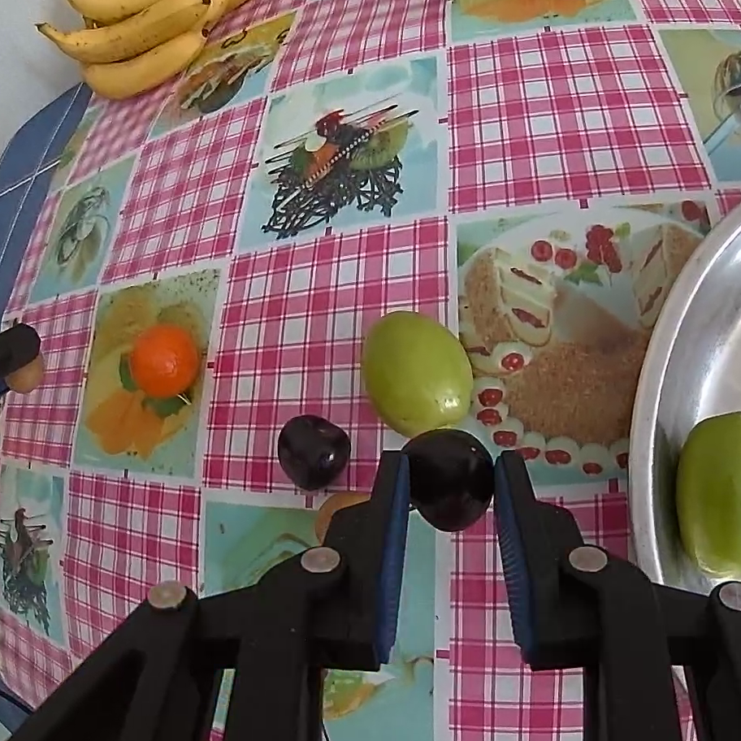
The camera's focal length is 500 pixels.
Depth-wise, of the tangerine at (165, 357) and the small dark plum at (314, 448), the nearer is the small dark plum.
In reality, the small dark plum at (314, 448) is 2.8 centimetres wide.
